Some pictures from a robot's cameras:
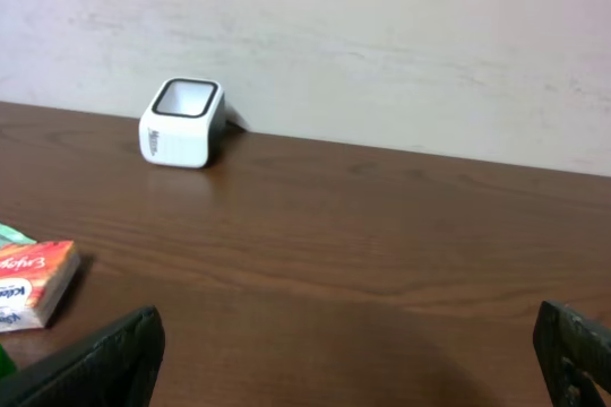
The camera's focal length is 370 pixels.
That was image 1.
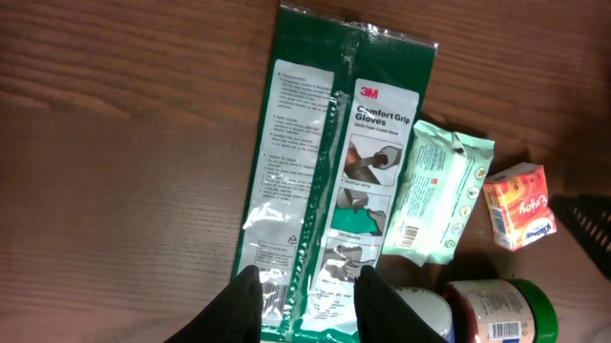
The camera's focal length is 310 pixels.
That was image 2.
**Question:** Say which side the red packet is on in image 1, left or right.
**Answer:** left

